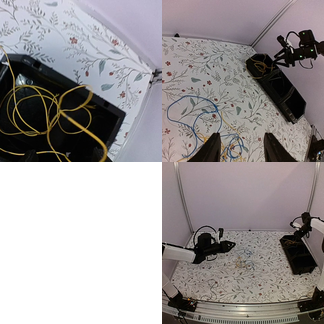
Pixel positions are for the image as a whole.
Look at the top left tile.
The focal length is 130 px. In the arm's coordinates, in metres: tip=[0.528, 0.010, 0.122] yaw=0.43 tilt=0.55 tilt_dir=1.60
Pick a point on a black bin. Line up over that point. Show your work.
Black bin: at (54, 73)
Where the gripper would land: (48, 127)
Gap right in the image ≈ 0.002 m
Gap up in the image ≈ 0.073 m
Image right, in the arm's axes = (cos(yaw), sin(yaw)) = (cos(0.43), sin(0.43)) = (0.909, 0.417)
Image up, in the arm's axes = (-sin(yaw), cos(yaw)) = (-0.417, 0.909)
Move = gap right * image right + gap up * image up = 0.002 * (0.909, 0.417) + 0.073 * (-0.417, 0.909) = (-0.029, 0.067) m
Target = tip + move = (0.528, 0.010) + (-0.029, 0.067) = (0.499, 0.077) m
Distance to move = sqrt((-0.029)^2 + 0.067^2) = 0.073 m
Already lined up (within 0.02 m)? 0.073 >= 0.02, so no
